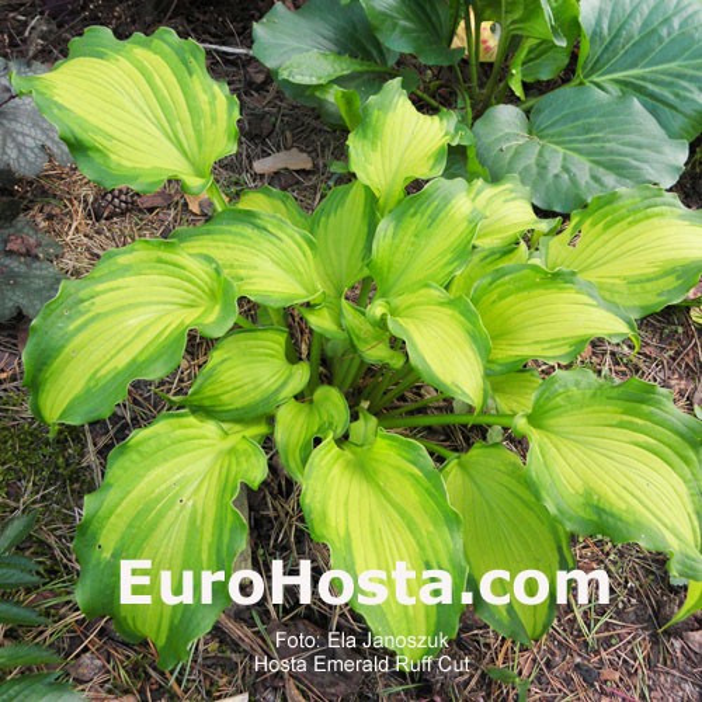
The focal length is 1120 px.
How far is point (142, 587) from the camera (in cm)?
72.6
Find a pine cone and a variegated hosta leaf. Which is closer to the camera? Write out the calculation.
Pine cone: pixel (114, 204), depth ≈ 96.8 cm
Variegated hosta leaf: pixel (167, 527), depth ≈ 73.7 cm
Depths: 73.7 < 96.8
Answer: variegated hosta leaf
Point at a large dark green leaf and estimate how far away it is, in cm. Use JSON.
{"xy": [579, 148], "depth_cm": 96.6}
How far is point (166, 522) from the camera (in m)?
0.74
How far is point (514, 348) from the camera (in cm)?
79.1
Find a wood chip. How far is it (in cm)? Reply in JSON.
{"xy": [284, 162], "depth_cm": 102.3}
